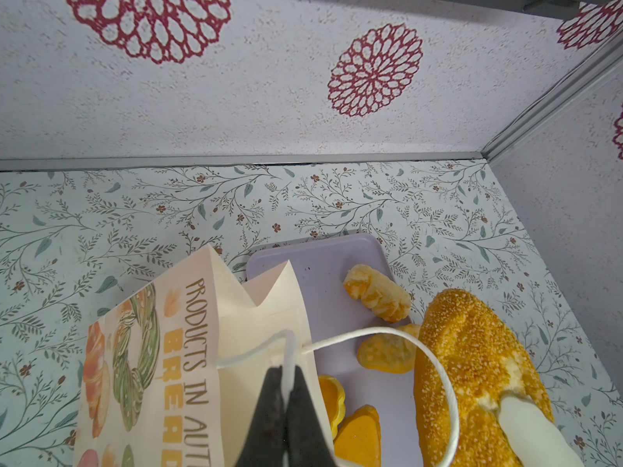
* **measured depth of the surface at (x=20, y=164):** 0.413 m
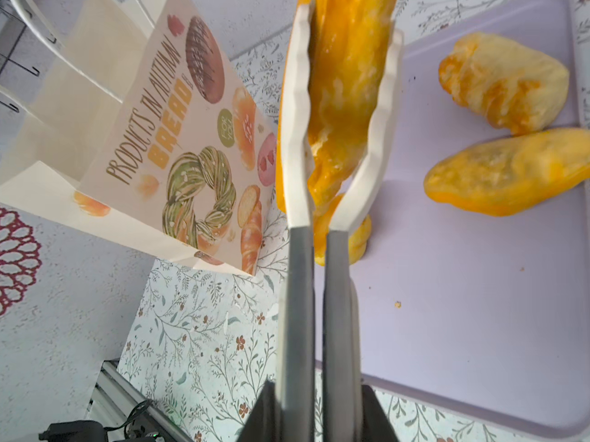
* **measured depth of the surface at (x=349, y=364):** 0.071 m
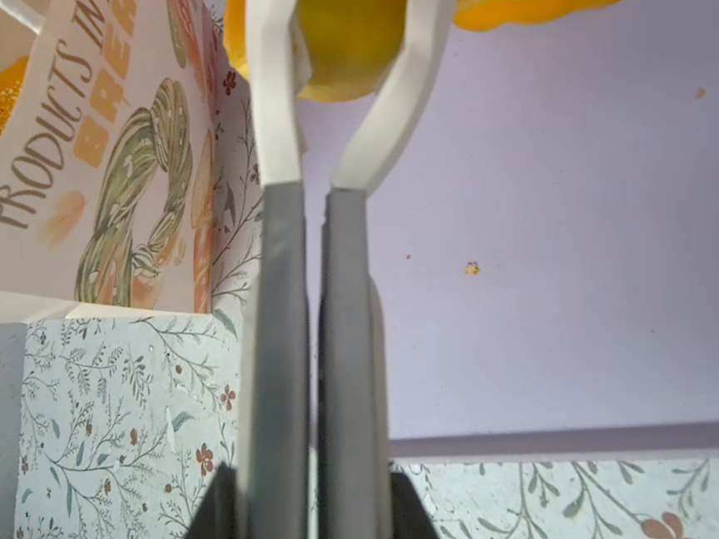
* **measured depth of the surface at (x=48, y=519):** 0.546 m
